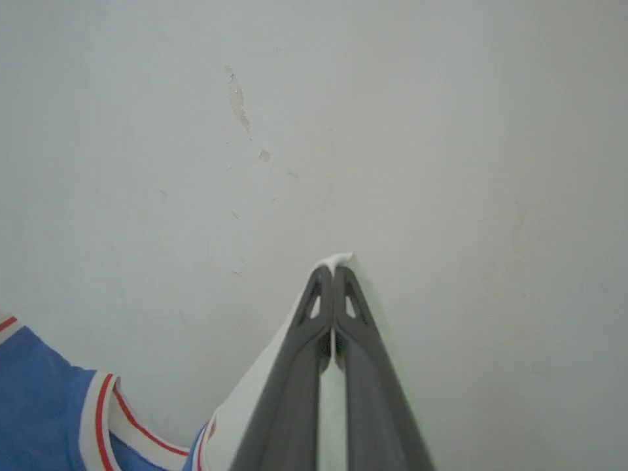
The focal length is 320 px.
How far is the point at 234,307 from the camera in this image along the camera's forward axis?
0.511m

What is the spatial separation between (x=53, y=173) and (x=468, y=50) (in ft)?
2.131

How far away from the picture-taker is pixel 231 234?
485 millimetres

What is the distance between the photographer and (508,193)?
362 mm

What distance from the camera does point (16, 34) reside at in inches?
21.17

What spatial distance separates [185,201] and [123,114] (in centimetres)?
15.5

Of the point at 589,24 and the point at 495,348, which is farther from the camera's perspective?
the point at 495,348

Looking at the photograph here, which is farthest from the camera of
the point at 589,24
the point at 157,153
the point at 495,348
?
the point at 157,153

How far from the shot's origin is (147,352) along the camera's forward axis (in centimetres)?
59.3

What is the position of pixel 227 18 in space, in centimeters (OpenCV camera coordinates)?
(-10.8, -27.1, 42.7)

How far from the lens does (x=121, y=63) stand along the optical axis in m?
0.486

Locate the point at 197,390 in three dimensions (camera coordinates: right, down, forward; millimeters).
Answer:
(-211, 279, 575)

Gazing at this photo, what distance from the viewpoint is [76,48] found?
50.6cm

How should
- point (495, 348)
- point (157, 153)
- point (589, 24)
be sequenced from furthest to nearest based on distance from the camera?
1. point (157, 153)
2. point (495, 348)
3. point (589, 24)

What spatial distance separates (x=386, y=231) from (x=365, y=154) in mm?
100

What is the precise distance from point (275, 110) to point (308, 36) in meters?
0.091

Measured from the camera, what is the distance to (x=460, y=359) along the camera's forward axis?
0.416m

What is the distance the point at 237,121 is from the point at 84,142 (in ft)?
0.896

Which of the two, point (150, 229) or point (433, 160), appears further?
point (150, 229)

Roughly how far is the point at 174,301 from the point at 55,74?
15.55 inches

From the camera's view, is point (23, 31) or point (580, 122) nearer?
point (580, 122)

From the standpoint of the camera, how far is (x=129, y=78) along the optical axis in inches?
19.16

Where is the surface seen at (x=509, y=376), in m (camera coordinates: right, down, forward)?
(0.262, 0.189, 0.400)
